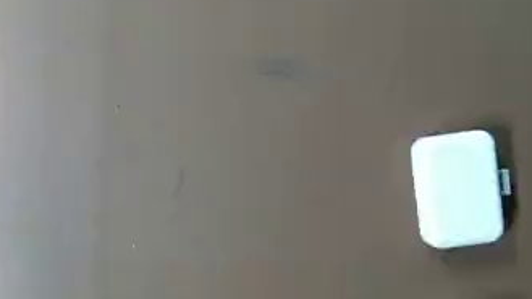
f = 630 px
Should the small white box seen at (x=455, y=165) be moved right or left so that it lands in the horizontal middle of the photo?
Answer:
left
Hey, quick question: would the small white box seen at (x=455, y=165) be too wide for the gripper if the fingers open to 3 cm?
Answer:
yes
